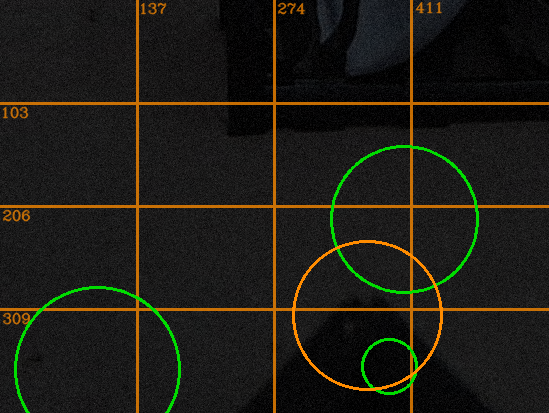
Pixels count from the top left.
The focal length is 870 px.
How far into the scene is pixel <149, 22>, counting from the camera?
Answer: 464 millimeters.
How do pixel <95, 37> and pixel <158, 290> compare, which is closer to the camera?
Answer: Pixel <158, 290>.
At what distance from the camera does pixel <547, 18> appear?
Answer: 425 millimeters.
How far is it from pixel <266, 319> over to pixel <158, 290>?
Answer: 39 millimeters.
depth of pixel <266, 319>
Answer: 295 millimeters.
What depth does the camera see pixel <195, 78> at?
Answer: 421 millimeters.
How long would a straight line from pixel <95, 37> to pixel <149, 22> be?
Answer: 31 millimeters.
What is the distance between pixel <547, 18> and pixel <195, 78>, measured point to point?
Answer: 178 millimeters.
